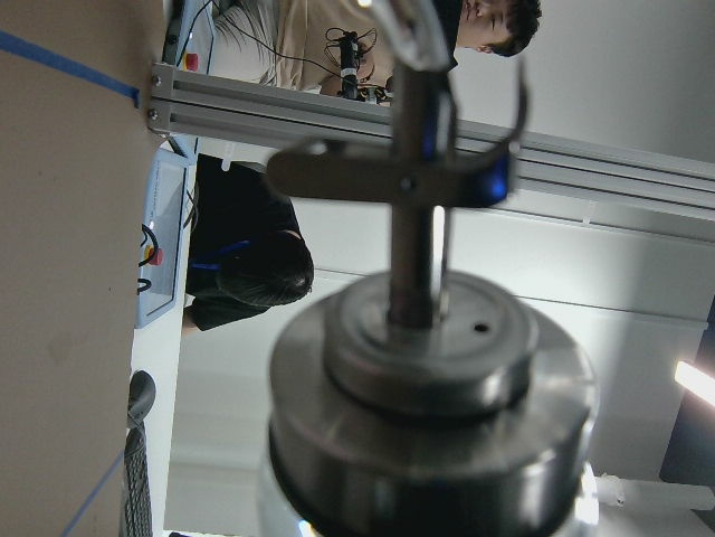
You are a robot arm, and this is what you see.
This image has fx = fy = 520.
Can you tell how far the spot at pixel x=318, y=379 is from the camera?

14.6 cm

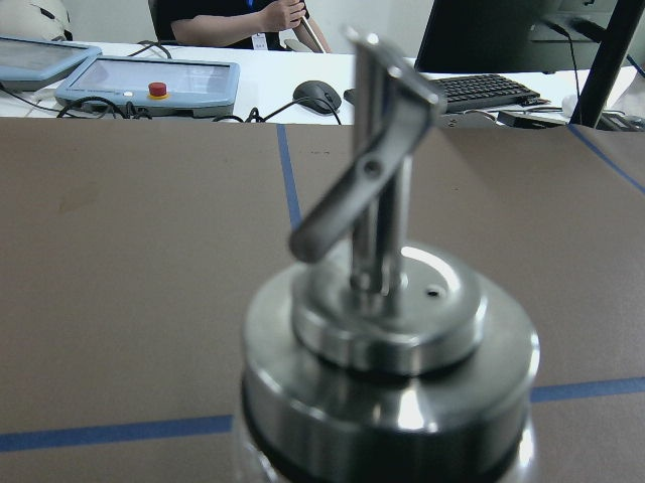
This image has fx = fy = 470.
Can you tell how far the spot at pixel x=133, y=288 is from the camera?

32.7 cm

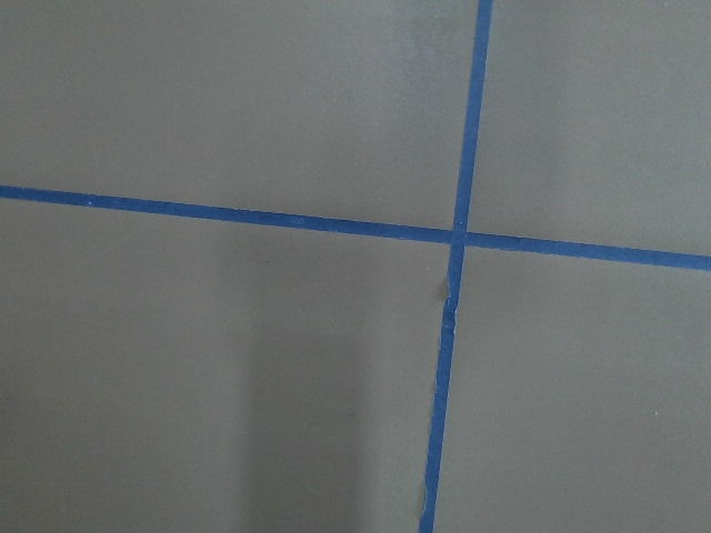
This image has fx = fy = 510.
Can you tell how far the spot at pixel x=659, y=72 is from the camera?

36.6 cm

